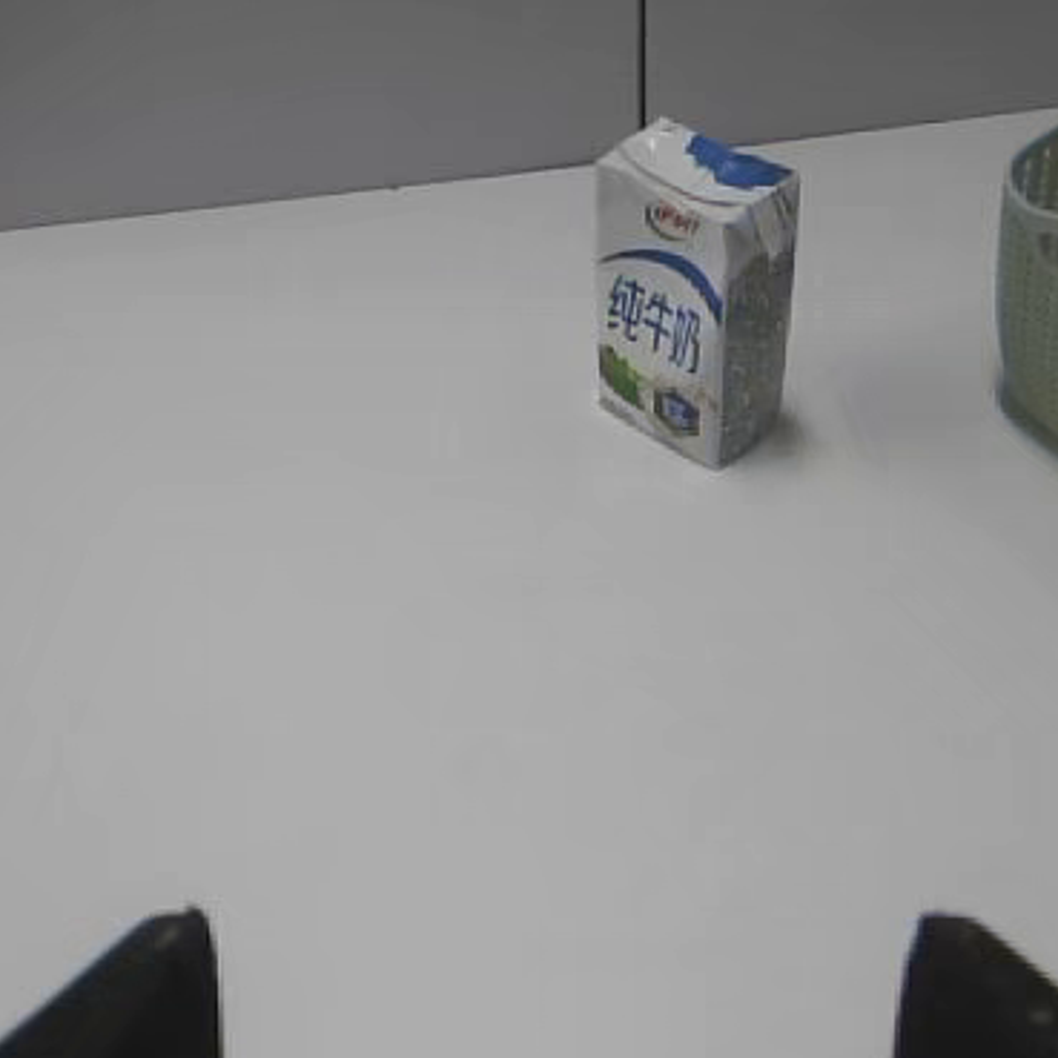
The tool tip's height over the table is 22.2 cm.
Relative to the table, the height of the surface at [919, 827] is 0.0 cm.
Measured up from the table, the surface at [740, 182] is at 10.2 cm.
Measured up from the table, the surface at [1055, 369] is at 3.6 cm.
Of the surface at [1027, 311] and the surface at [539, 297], the surface at [539, 297] is lower.
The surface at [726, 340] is 5.6 cm above the table.
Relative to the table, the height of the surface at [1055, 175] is 6.7 cm.
